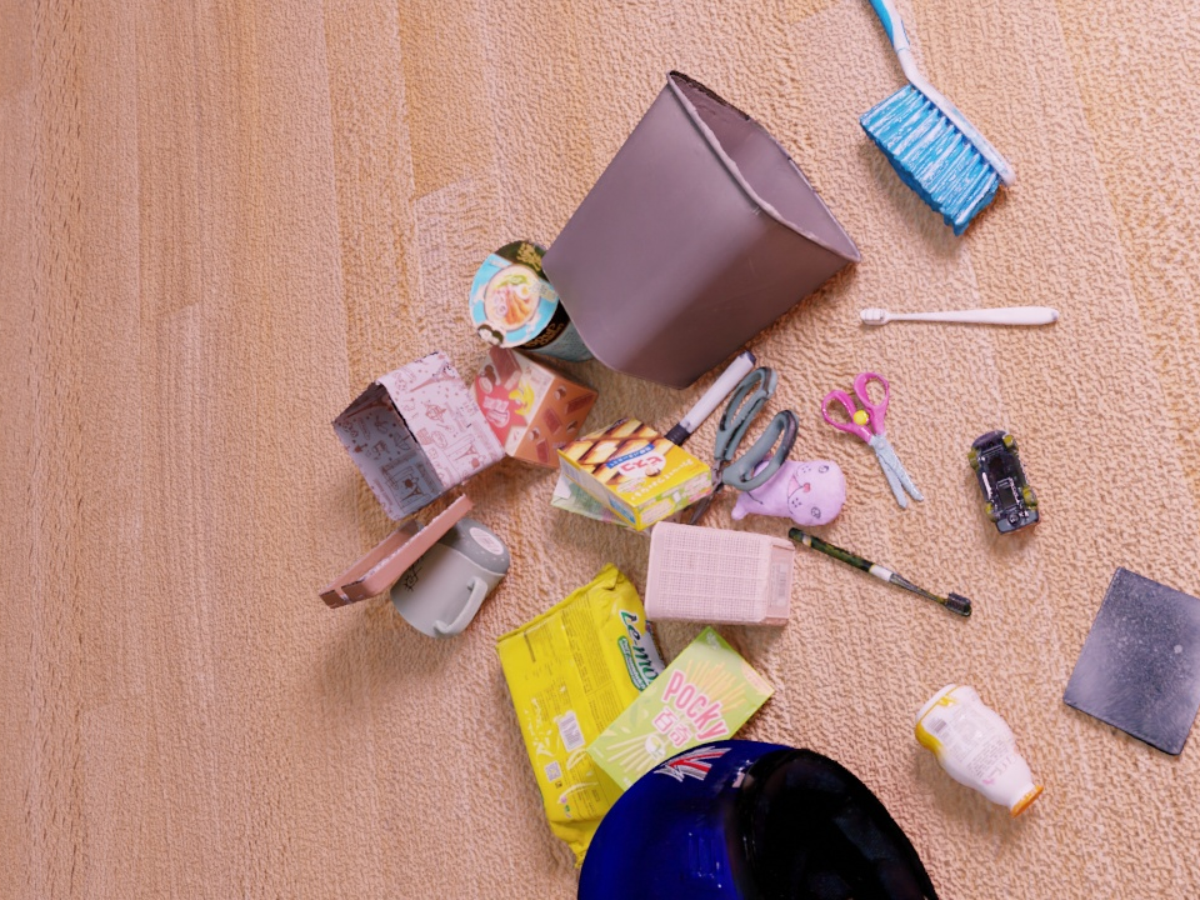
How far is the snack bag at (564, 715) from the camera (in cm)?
109.1
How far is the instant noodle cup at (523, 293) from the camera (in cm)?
116.5
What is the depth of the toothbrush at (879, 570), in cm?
101.0
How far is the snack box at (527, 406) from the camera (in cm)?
118.5
